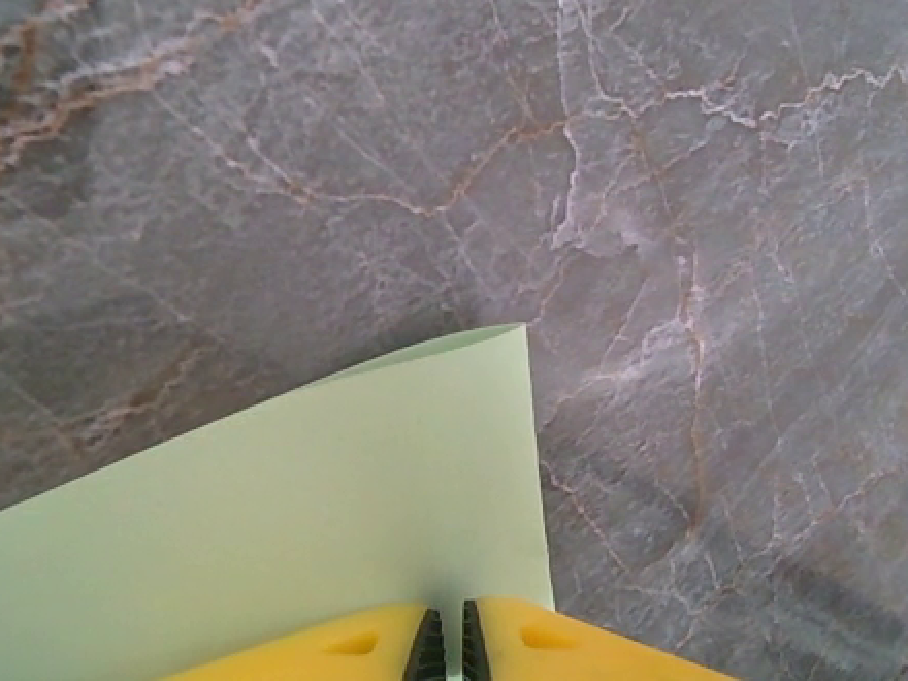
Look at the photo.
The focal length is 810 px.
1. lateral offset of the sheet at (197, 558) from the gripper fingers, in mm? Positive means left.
+23
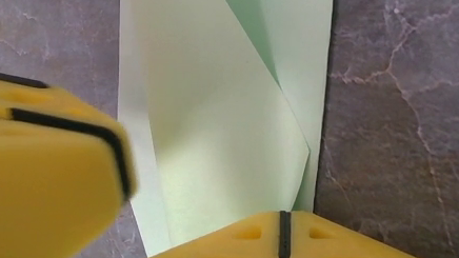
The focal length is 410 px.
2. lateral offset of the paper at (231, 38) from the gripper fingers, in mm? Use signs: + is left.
+14
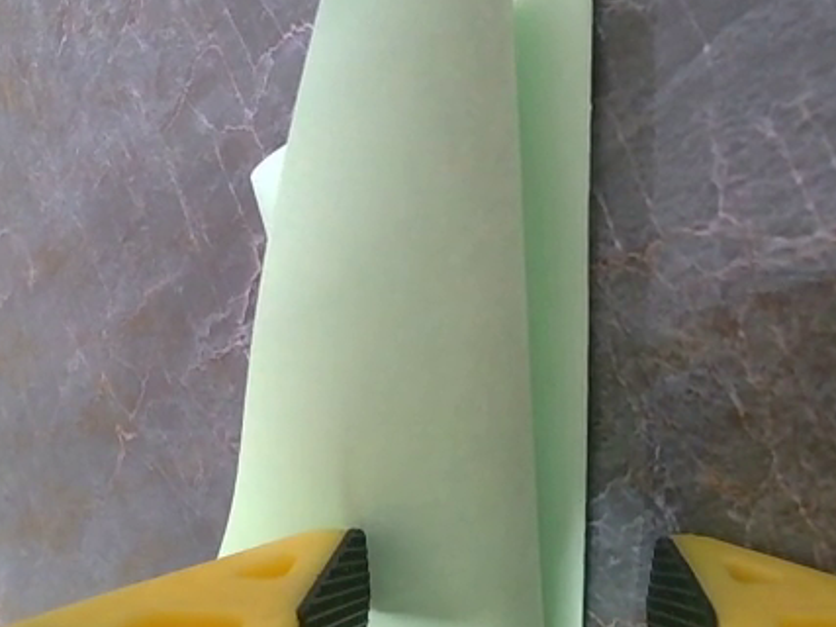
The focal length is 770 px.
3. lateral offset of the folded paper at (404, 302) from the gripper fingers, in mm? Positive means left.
+13
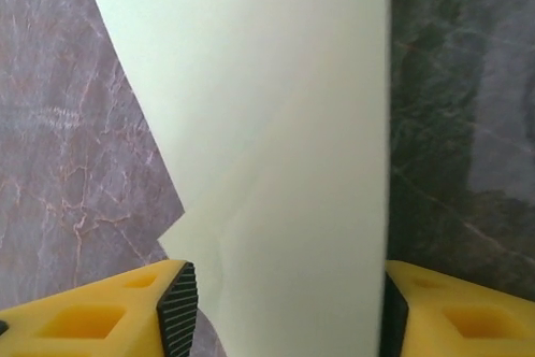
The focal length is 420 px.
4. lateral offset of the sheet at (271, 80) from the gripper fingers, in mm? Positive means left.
+3
